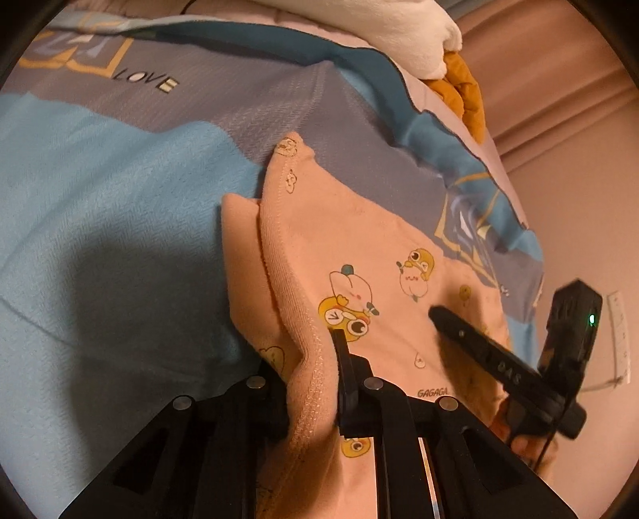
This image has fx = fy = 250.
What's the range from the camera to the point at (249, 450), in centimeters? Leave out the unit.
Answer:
5.0
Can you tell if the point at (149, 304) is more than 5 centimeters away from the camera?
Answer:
Yep
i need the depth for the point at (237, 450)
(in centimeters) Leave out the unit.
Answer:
4.8
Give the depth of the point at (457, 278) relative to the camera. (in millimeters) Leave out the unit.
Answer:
196
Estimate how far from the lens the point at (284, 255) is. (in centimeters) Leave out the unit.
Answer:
9.7
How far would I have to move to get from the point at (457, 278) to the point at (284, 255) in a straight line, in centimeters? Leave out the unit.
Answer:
17.1
